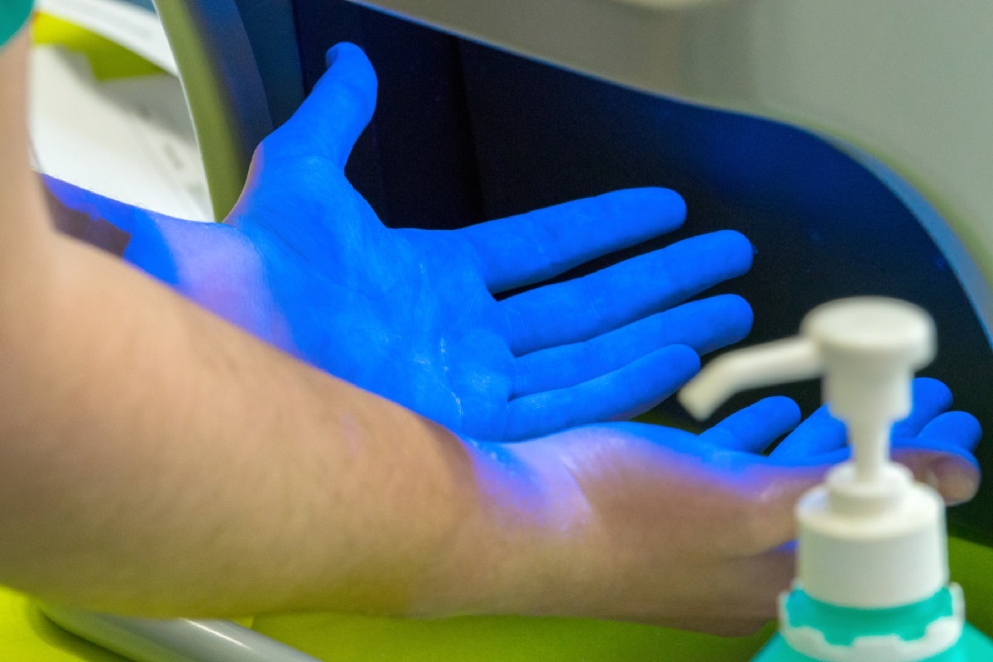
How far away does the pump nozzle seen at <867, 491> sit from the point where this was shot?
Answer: 41.1 cm
